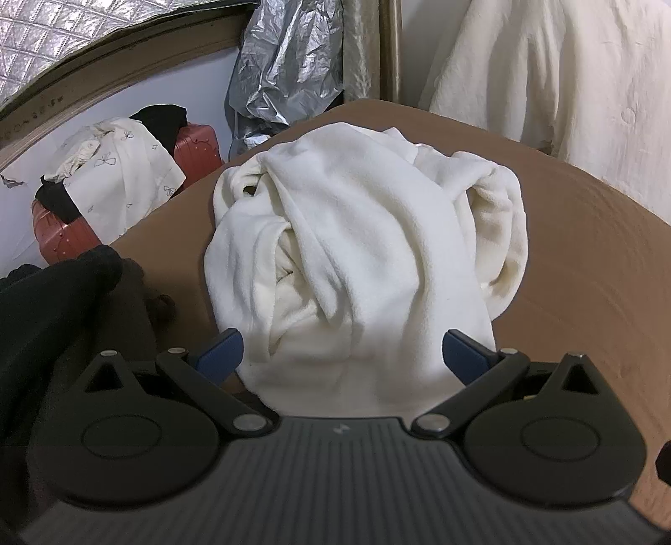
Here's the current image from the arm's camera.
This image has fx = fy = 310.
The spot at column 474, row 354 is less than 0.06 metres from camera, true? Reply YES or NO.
NO.
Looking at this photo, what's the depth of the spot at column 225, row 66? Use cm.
Somewhere near 81.3 centimetres.
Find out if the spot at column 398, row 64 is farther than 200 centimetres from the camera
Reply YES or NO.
NO.
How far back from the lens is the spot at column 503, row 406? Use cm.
That's 6.3 centimetres.
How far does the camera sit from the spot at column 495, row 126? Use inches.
It's 29.2 inches away.
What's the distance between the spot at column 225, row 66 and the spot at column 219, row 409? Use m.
I'd say 1.096 metres.
